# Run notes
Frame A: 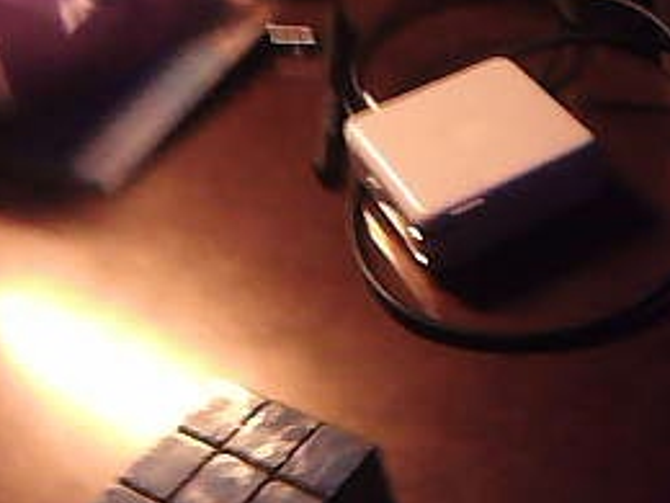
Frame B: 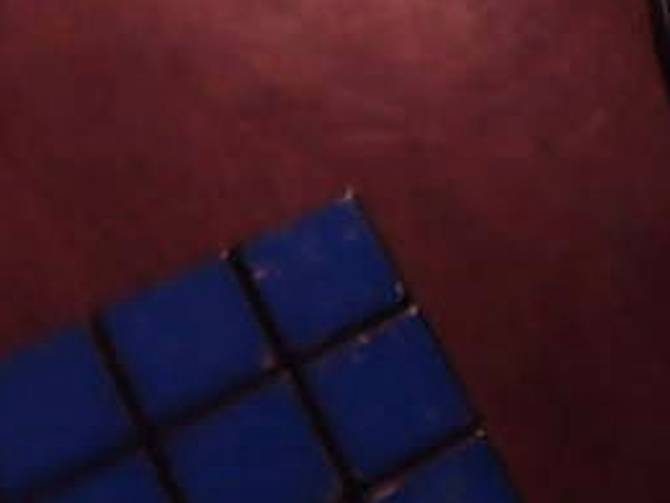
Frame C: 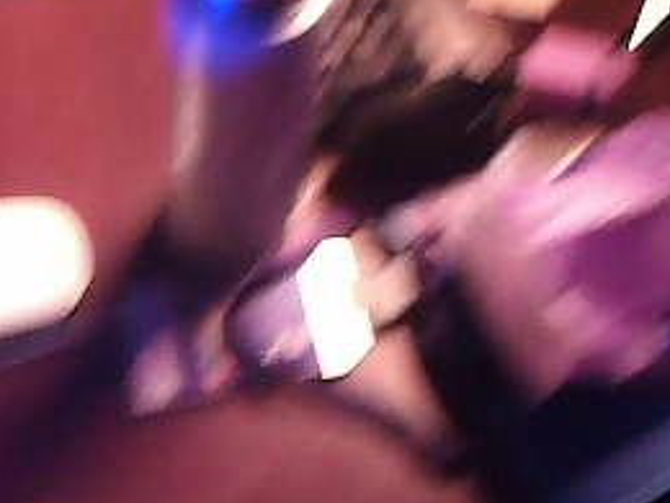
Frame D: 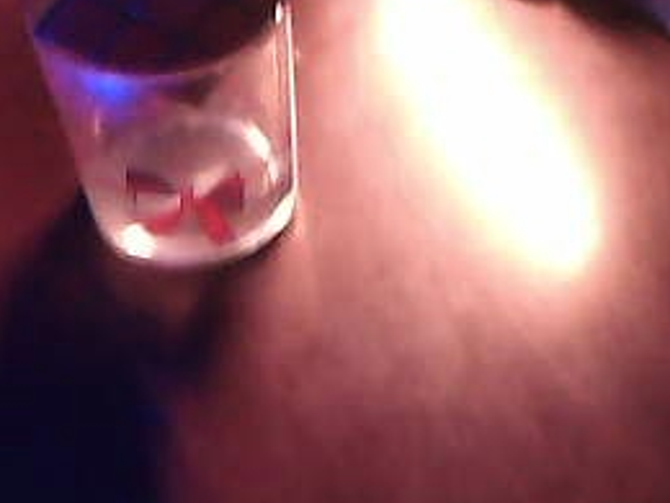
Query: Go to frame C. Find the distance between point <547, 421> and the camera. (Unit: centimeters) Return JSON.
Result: {"answer_cm": 56.7}
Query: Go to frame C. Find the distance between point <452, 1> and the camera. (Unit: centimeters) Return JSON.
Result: {"answer_cm": 66.4}
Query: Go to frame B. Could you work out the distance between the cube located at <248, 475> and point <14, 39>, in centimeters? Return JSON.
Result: {"answer_cm": 12.1}
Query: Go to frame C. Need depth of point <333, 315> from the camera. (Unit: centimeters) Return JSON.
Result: {"answer_cm": 59.1}
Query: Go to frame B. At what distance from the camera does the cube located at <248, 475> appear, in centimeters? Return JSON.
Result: {"answer_cm": 15.5}
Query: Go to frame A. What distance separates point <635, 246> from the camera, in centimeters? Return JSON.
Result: {"answer_cm": 42.4}
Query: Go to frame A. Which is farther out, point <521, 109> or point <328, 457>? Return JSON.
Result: {"answer": "point <521, 109>"}
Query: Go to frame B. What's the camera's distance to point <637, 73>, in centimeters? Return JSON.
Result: {"answer_cm": 23.7}
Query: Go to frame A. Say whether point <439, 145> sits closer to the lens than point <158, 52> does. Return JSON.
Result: {"answer": true}
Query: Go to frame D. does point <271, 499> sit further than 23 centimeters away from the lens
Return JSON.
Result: {"answer": true}
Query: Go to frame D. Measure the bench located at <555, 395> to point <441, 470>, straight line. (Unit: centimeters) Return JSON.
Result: {"answer_cm": 4.6}
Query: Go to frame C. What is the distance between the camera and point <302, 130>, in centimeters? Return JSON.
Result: {"answer_cm": 53.1}
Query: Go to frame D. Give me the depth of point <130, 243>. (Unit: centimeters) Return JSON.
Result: {"answer_cm": 42.8}
